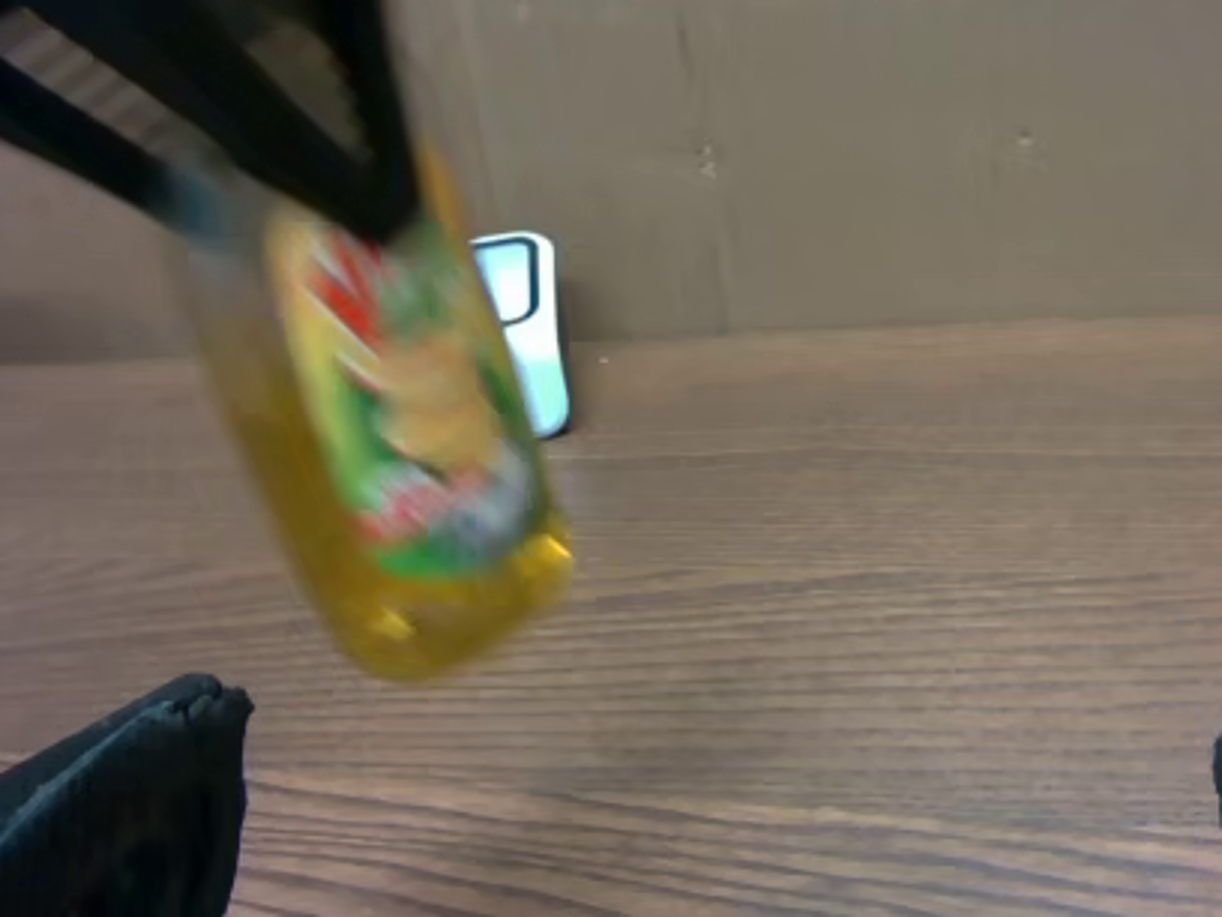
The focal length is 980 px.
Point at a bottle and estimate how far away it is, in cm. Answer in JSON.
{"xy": [354, 352], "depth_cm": 18.5}
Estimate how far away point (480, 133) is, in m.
0.64
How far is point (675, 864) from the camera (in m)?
0.29
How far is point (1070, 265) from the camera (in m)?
0.59
